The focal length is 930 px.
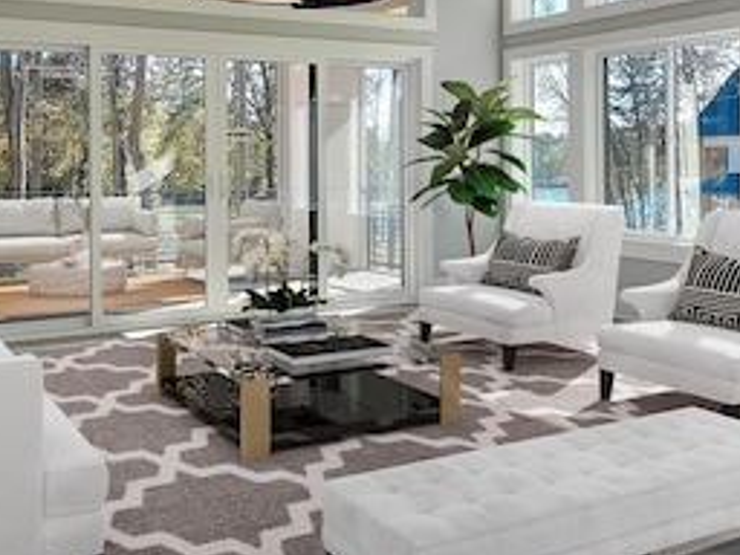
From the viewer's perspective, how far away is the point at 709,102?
6874 mm

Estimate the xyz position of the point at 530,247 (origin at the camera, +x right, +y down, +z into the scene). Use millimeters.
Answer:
(1063, -213, 6147)

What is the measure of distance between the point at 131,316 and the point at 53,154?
1352 millimetres

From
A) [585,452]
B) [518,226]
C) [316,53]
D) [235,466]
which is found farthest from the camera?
[316,53]

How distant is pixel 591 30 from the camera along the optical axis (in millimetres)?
7623

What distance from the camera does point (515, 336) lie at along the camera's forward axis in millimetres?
5637

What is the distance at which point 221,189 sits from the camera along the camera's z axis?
7.45 m

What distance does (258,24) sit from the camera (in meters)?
7.43

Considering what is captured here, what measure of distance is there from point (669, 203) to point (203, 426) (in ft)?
14.3

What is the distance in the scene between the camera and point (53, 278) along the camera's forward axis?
22.9 ft

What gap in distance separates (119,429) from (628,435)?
252 centimetres

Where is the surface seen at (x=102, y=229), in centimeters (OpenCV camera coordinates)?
(-201, -38, 708)

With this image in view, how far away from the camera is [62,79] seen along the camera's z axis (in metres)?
6.87

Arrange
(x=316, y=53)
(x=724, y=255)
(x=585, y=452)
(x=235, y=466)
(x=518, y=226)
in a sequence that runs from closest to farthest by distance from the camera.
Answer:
(x=585, y=452) → (x=235, y=466) → (x=724, y=255) → (x=518, y=226) → (x=316, y=53)

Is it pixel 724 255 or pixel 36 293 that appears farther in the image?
pixel 36 293

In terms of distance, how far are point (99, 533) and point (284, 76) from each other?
5400 millimetres

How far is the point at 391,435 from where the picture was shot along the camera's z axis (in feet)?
14.6

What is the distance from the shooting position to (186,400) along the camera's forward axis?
4.93 m

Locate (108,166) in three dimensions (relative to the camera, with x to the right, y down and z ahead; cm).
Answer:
(-198, -86, 707)

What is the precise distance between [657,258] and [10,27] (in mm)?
5107

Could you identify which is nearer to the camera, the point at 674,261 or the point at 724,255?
the point at 724,255

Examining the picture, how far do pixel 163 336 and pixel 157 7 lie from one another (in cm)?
303

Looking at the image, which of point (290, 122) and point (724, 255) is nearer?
point (724, 255)
